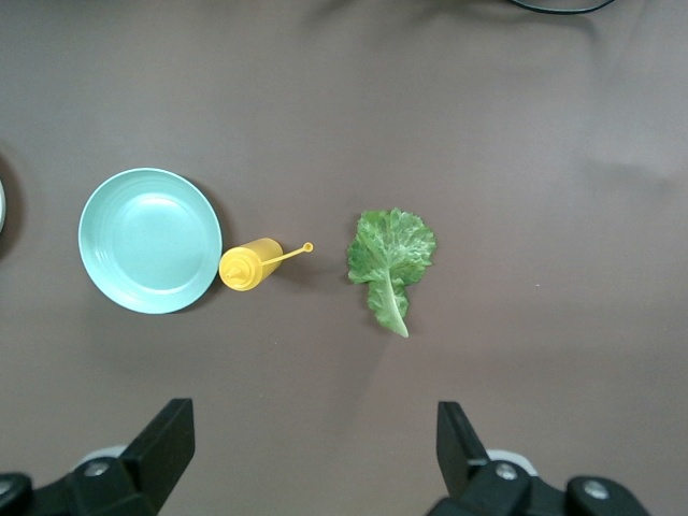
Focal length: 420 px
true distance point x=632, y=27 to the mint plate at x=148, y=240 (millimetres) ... 709
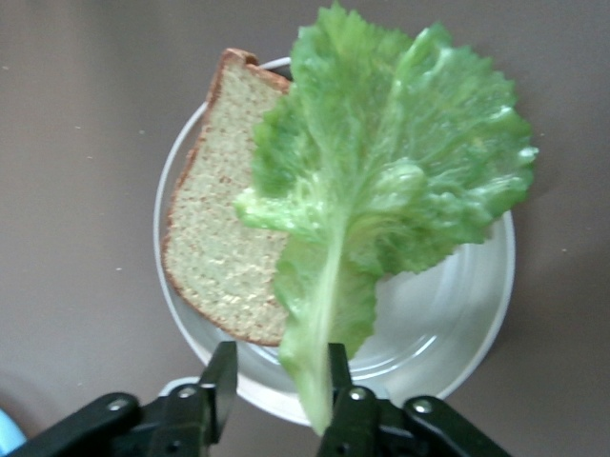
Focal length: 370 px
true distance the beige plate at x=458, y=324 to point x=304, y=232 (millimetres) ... 88
